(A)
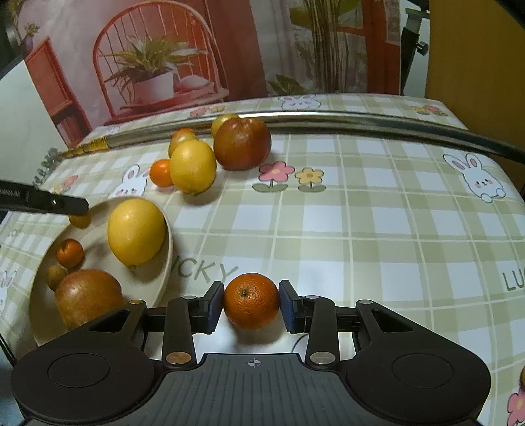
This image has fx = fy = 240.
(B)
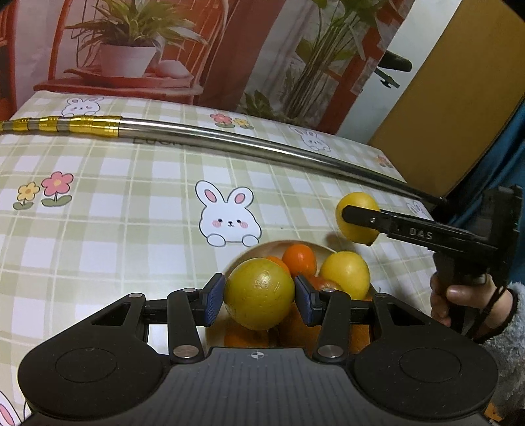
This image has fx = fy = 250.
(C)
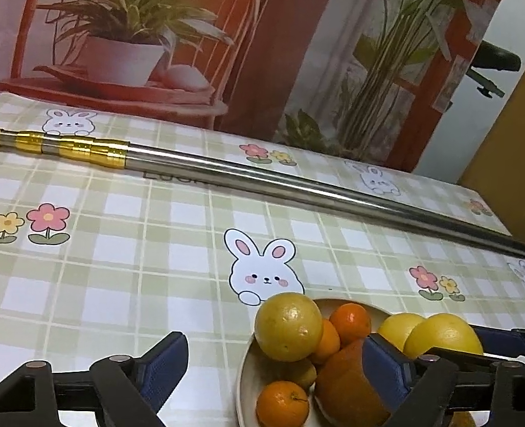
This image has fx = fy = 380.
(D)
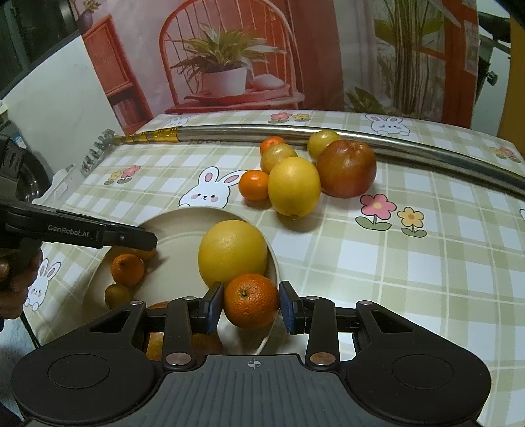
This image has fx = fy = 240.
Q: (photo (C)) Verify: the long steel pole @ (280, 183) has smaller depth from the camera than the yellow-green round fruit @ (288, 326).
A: no
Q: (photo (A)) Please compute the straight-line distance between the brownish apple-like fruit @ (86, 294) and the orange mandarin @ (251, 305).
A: 4.8 inches
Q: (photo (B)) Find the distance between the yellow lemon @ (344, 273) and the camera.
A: 8.2 inches
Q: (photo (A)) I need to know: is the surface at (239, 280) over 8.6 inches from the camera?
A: no
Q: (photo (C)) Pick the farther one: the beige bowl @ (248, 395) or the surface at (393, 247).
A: the surface at (393, 247)
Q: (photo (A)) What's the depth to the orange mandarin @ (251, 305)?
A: 4.8 inches
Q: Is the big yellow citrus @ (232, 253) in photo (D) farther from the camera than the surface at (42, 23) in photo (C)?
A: no
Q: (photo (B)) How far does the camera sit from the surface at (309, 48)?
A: 20.8 inches
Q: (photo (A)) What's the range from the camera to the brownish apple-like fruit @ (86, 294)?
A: 5.7 inches
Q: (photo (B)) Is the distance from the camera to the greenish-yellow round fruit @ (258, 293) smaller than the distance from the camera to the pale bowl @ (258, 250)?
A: yes
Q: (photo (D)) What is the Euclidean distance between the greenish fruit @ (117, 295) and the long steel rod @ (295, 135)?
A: 12.5 inches
